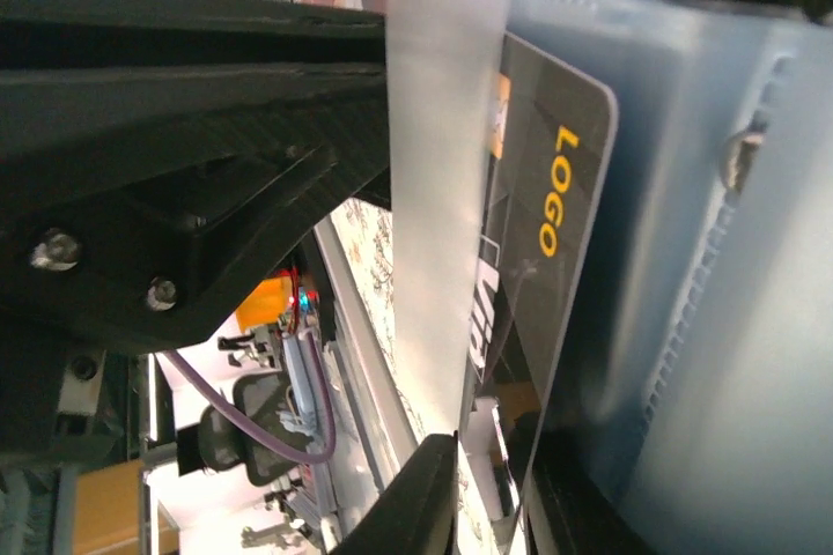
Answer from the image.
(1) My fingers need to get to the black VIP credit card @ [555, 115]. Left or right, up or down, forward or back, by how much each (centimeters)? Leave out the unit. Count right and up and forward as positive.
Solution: [0.6, 6.4, -0.9]
